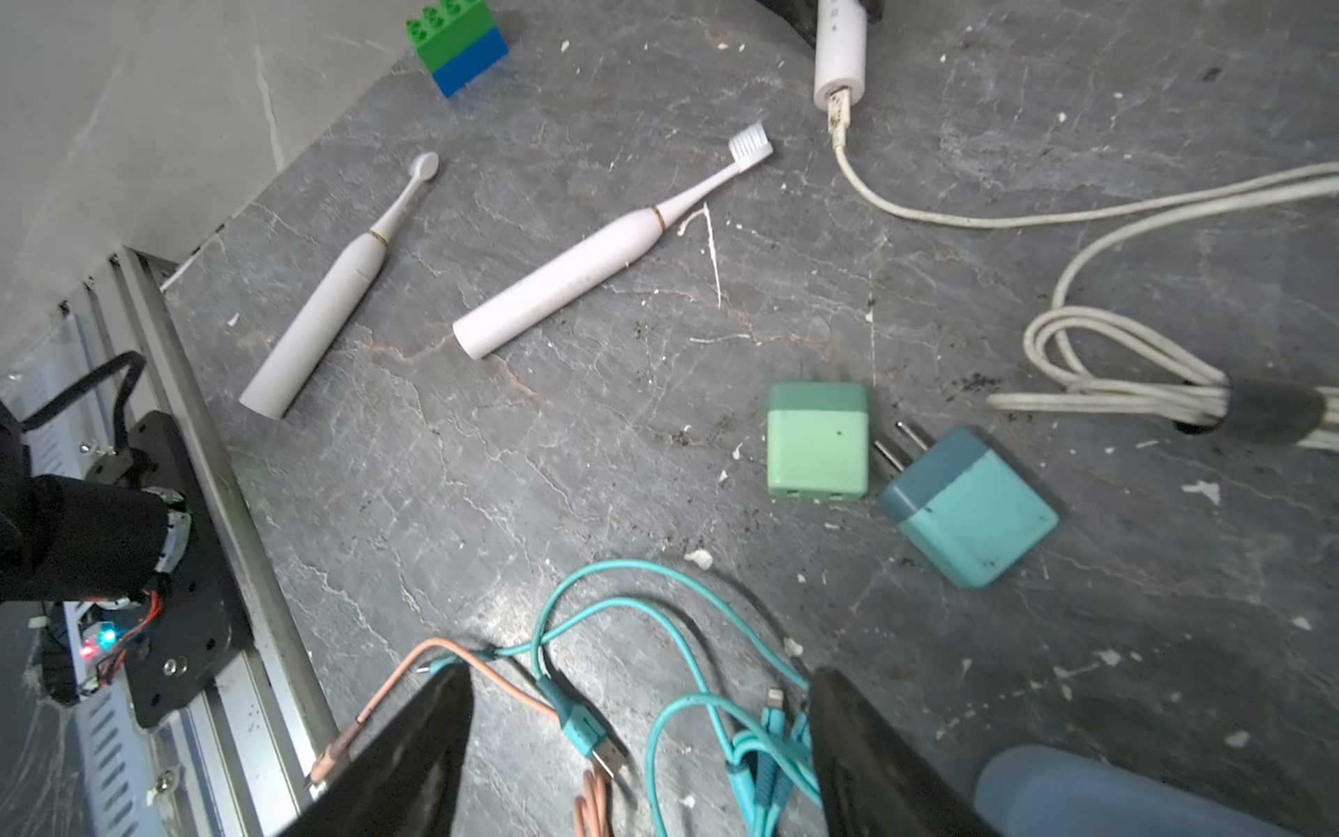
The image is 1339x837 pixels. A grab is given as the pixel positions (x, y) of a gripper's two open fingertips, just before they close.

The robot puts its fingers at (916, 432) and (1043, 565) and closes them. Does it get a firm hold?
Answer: Yes

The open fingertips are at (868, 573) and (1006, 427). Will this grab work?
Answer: Yes

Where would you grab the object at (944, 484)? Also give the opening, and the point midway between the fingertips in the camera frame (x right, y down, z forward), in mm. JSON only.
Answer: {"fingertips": [[888, 565], [1013, 462]], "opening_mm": 66, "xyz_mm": [127, 37, 194]}

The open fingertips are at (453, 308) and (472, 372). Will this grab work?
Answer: No

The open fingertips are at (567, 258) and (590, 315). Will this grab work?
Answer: Yes

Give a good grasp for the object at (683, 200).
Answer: [[582, 232], [692, 255]]

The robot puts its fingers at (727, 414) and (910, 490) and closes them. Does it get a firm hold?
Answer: No

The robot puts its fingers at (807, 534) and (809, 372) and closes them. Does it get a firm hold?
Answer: Yes

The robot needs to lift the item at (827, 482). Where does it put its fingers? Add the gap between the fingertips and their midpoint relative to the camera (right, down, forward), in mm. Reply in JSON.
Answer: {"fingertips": [[745, 446], [888, 451]], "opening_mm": 63, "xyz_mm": [78, 13, 217]}

